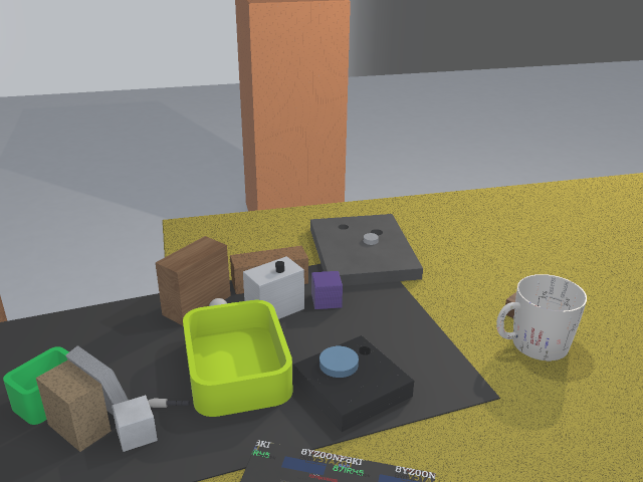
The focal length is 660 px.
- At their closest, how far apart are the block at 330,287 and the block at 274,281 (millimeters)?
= 16
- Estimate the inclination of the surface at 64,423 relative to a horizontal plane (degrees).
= 90
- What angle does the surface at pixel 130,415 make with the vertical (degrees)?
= 90
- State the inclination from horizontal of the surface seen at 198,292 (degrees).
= 90
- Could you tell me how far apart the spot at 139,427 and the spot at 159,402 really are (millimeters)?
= 70
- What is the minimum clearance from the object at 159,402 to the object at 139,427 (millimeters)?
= 18
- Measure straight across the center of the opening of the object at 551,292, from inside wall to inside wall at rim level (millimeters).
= 93
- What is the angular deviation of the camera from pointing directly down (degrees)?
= 61
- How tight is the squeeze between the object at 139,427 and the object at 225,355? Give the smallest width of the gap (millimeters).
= 59
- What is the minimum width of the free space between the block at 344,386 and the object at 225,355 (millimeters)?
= 4
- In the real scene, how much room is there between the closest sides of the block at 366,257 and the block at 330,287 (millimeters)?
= 19
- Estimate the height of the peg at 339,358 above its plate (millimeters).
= 11
